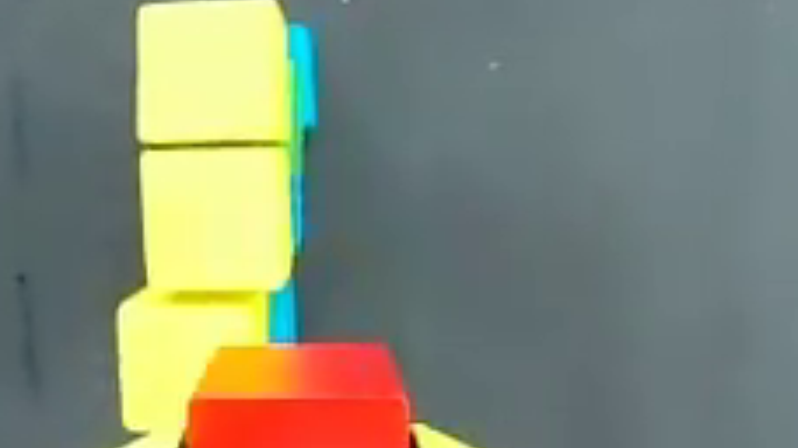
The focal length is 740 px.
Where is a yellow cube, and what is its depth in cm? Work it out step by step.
Position in the image: (211, 54)
Edges: (139, 74), (289, 69)
Size in the image = sqrt((289 - 139)^2 + (74 - 69)^2) = 150 px
Real size ≈ 3.3 cm
Depth = focal length * real size / size in the image = 740 * 3.3 / 150 = 16.3 cm
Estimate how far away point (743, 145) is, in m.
0.232
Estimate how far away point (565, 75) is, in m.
0.238
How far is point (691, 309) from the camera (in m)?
0.233
